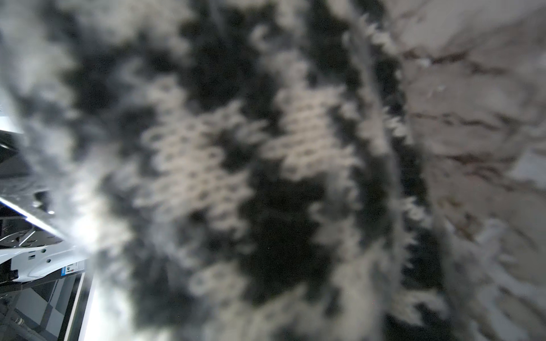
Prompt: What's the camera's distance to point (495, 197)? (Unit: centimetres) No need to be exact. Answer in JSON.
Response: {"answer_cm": 5}

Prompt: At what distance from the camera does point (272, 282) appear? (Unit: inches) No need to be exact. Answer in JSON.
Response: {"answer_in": 2}

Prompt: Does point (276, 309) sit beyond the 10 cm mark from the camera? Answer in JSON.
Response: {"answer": false}

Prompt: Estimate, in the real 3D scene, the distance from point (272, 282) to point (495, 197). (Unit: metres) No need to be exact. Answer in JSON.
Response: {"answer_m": 0.06}

